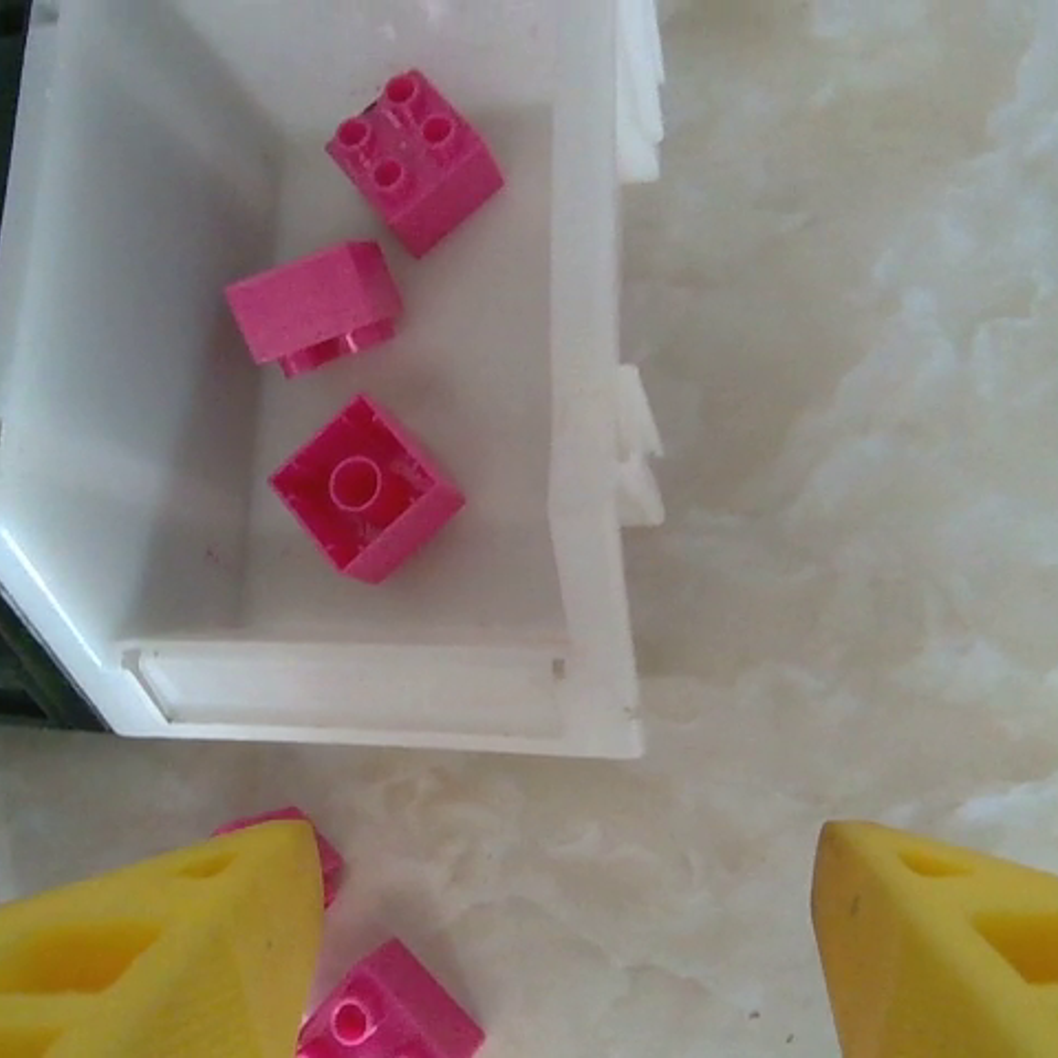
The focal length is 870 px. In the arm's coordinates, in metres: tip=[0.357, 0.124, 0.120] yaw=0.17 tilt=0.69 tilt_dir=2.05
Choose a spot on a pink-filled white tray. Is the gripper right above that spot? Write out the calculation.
Pink-filled white tray: at (594, 444)
Spot straight below the gripper: (682, 787)
Error right in the image: about -0.003 m
Error up in the image: about 0.057 m
Image right, in the arm's axes = (cos(yaw), sin(yaw)) = (cos(0.17), sin(0.17)) = (0.986, 0.169)
Image up, in the arm's axes = (-sin(yaw), cos(yaw)) = (-0.169, 0.986)
Move = error right * image right + error up * image up = -0.003 * (0.986, 0.169) + 0.057 * (-0.169, 0.986) = (-0.013, 0.056) m
New position = tip + move = (0.357, 0.124) + (-0.013, 0.056) = (0.344, 0.180) m
Distance to move = sqrt((-0.013)^2 + 0.056^2) = 0.057 m
Lined up (within 0.02 m)? 0.057 >= 0.02, so no
